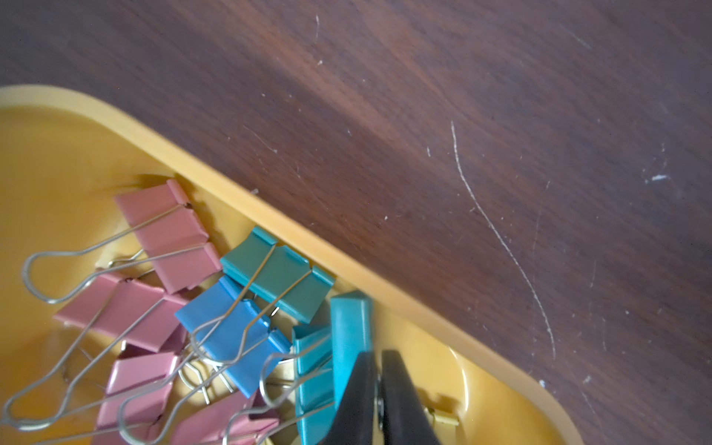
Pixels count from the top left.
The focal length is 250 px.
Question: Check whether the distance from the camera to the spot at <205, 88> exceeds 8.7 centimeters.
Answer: Yes

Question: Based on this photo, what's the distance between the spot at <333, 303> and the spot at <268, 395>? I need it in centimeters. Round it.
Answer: About 7 centimeters

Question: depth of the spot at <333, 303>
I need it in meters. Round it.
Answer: About 0.12 meters

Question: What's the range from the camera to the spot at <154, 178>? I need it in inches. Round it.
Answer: About 5 inches

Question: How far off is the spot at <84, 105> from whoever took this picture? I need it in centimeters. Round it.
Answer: About 8 centimeters

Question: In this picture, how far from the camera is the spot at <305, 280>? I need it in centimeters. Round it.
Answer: About 14 centimeters

